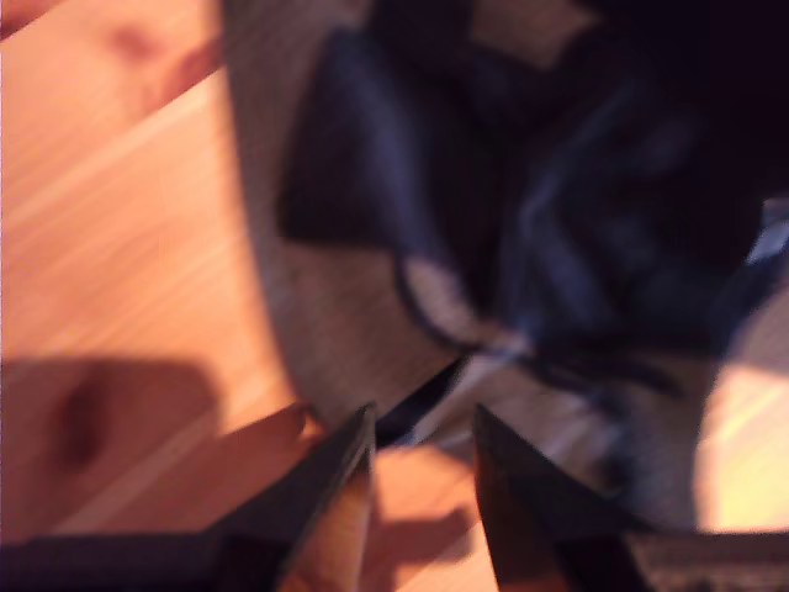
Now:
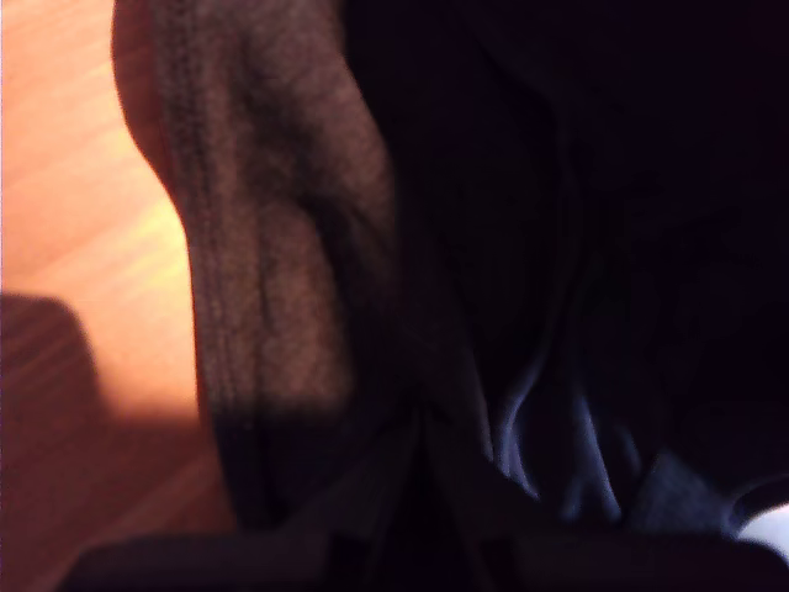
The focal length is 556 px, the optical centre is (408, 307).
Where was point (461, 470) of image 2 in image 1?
on the gripper
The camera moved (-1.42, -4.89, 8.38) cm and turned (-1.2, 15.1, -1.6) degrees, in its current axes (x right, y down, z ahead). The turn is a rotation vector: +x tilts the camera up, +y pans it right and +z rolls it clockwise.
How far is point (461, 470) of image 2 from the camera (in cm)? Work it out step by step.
In image 1: it moves with the camera, so can't triangulate
Depth by eye ≈ 9.8 cm
